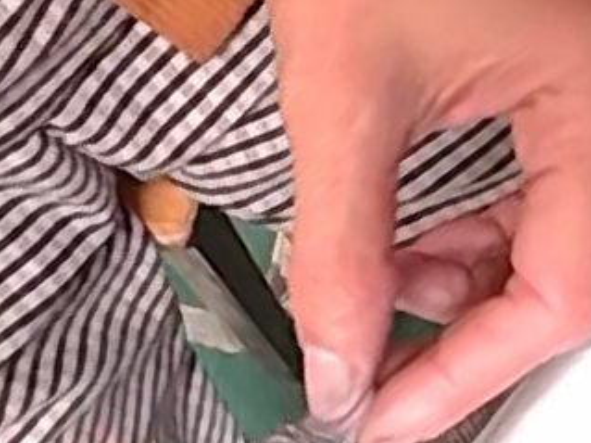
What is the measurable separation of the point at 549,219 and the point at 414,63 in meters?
0.035

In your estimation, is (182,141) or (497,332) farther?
(182,141)

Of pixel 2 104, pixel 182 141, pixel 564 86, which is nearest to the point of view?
pixel 564 86

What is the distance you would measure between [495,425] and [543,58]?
5.97 inches

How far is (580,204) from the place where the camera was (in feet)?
0.650

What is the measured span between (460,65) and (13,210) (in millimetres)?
267

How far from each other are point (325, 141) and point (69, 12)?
7.54 inches

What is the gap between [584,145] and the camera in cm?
19.7

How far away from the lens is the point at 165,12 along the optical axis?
0.405 meters

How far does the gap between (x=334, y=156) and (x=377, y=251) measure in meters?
0.018

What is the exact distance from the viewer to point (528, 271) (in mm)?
202

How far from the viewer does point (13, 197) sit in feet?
1.438

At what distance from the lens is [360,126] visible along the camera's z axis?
0.679 feet

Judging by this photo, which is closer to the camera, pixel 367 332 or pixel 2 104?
pixel 367 332

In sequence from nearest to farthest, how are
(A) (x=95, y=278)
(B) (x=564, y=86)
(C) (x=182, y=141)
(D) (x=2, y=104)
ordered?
(B) (x=564, y=86) → (D) (x=2, y=104) → (C) (x=182, y=141) → (A) (x=95, y=278)

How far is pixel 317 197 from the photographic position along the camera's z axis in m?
0.210

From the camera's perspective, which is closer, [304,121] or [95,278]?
[304,121]

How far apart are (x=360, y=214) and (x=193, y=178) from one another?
10.29 inches

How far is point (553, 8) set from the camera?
197 millimetres

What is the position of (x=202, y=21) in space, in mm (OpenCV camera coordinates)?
(-31, -67, 410)

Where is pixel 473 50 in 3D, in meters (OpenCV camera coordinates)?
(0.030, -0.029, 0.204)

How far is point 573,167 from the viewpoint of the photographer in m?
0.198

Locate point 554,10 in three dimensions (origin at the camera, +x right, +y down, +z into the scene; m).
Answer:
(0.043, -0.035, 0.197)
